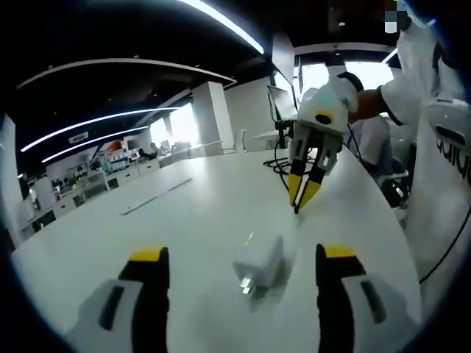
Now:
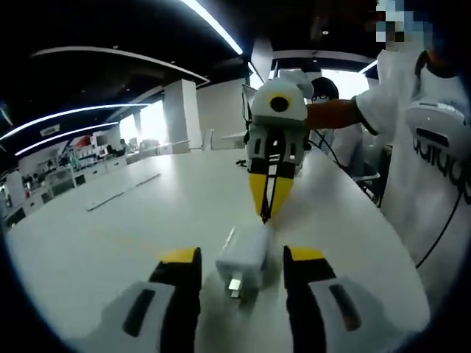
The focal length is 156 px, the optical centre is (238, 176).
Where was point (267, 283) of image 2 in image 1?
[276, 282]
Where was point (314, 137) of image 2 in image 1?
[345, 136]
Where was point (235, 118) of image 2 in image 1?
[263, 117]
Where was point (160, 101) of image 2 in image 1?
[189, 104]
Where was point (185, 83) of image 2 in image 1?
[212, 85]
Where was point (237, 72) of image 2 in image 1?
[261, 71]
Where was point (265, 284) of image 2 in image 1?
[274, 282]
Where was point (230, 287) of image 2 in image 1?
[242, 285]
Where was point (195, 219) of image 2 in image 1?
[223, 222]
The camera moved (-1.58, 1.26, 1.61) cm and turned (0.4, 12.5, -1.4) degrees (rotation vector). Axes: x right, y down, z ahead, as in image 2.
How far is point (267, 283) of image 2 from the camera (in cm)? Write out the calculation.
Match in image 1: (276, 282)
Lens distortion: too large to triangulate
Depth ~ 10.5 cm
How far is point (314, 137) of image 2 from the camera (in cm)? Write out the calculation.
Match in image 1: (345, 136)
Lens distortion: too large to triangulate
Depth ~ 96.7 cm
